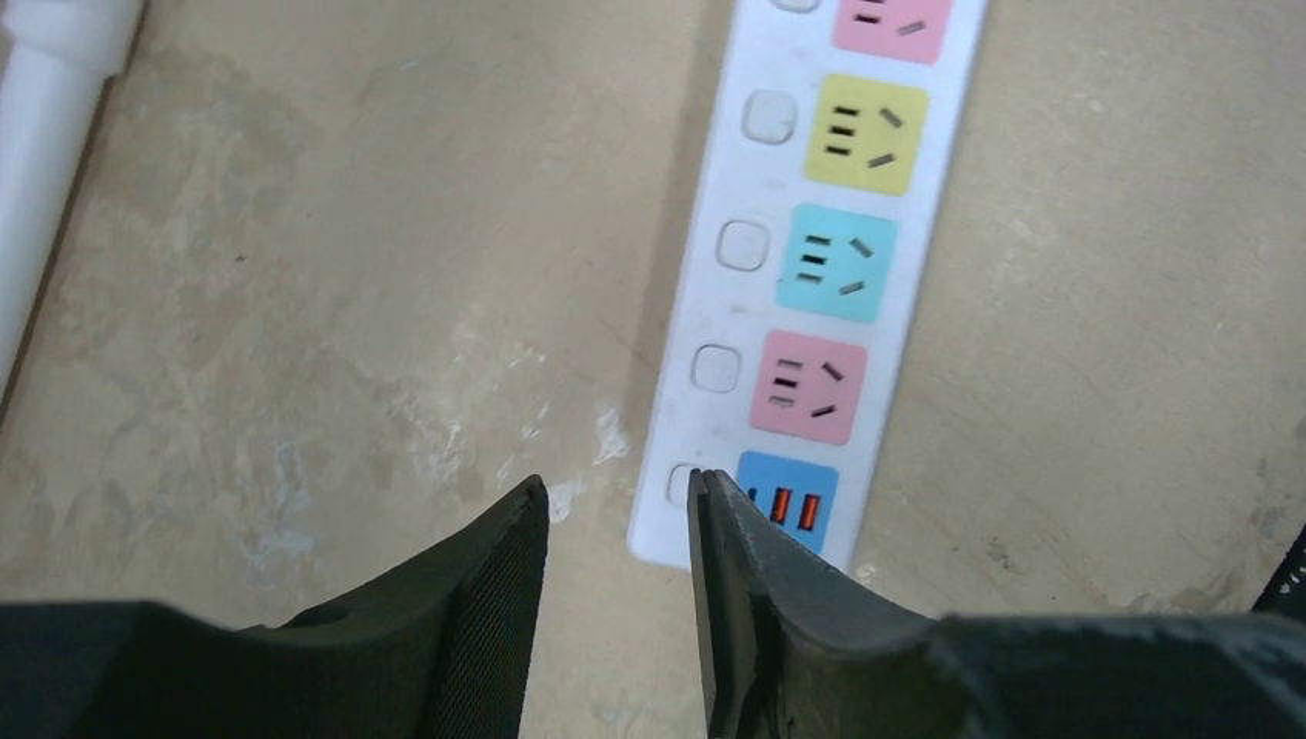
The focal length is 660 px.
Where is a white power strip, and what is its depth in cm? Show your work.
Position in the image: (841, 93)
Endpoints: (686, 253), (913, 300)
Span in the image = √((913 − 686)² + (300 − 253)²) = 232 px
Actual span ≈ 7.6 cm
Depth = focal length × actual span / span in the image = 660 × 7.6 / 232 = 21.6 cm
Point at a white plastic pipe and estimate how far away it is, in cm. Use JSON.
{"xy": [70, 34], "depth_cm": 23.4}
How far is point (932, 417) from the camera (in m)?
0.249
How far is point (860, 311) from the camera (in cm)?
21.8
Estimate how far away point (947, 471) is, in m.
0.251
